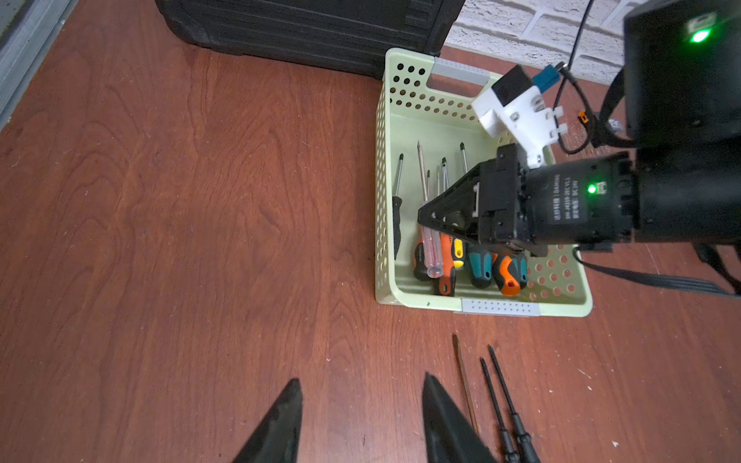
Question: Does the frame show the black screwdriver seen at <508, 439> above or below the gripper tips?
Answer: Below.

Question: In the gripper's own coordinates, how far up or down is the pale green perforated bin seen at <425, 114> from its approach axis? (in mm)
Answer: Up: 62 millimeters.

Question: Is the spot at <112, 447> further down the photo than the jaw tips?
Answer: Yes.

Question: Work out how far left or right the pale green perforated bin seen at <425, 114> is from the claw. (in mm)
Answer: Right: 93 millimeters.

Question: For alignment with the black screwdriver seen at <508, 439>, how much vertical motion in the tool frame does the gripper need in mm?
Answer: Down: 205 millimeters.

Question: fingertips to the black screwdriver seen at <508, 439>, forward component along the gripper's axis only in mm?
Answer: Around 85 millimeters.

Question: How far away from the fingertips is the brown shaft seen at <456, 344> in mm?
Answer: Around 233 millimeters.

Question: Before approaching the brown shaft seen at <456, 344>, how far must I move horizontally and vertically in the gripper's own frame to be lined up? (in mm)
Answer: Right: 102 millimeters, then down: 149 millimeters.

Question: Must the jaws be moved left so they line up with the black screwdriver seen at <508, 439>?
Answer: No.

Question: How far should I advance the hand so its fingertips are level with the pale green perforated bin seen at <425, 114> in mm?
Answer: Around 377 millimeters.

